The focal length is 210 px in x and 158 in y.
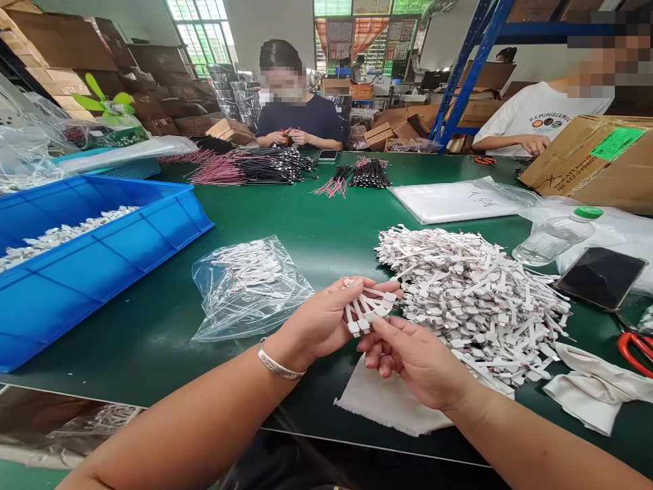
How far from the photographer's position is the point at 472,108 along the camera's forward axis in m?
1.481

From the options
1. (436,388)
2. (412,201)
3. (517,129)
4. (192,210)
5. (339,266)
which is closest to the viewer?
(436,388)

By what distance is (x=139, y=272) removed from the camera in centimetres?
39.9

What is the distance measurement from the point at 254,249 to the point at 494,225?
583 mm

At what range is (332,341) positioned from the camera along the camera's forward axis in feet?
0.726

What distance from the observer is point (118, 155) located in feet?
2.260

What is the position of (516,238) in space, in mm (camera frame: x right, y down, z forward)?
(492, -23, 528)

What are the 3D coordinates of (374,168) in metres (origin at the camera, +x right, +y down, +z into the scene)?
(0.173, -0.363, 0.747)

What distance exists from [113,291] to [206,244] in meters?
0.179

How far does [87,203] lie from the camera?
537 millimetres

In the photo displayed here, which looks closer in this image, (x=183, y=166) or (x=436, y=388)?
(x=436, y=388)

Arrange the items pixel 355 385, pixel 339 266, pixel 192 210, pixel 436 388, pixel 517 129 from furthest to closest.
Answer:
pixel 517 129, pixel 192 210, pixel 339 266, pixel 355 385, pixel 436 388

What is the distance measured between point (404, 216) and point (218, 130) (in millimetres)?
2729

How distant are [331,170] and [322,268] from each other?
25.48 inches

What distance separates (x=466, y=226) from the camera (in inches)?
20.59

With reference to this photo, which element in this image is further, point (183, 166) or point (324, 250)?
point (183, 166)

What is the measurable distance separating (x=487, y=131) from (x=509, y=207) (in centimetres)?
74.4

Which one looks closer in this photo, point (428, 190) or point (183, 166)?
point (428, 190)

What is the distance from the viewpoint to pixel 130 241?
37.4cm

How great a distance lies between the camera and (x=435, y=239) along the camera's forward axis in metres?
0.354

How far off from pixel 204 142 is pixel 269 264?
106.1 centimetres

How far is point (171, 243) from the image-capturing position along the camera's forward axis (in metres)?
0.442

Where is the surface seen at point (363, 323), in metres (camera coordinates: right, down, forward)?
(0.041, 0.115, 0.236)
